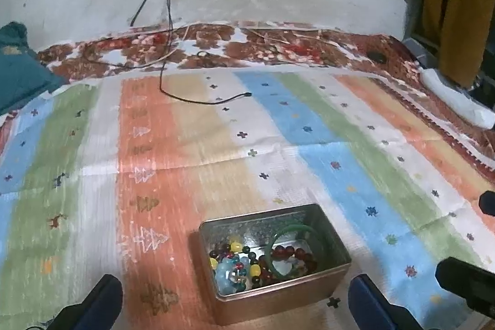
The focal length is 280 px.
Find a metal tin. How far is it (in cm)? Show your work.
Location: (253, 229)
Edge pixels: (261, 212), (284, 310)
Size in pixels = √((284 - 261)² + (310 - 212)²) = 101 px
True size ≈ 11.0 cm
Distance = focal length × true size / size in pixels = 280 × 11.0 / 101 = 30.5 cm
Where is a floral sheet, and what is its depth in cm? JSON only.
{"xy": [91, 182], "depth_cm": 40.2}
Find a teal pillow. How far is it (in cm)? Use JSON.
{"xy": [10, 73], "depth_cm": 56.7}
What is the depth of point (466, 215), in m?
0.419
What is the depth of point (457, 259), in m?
0.101
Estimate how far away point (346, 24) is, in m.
1.059
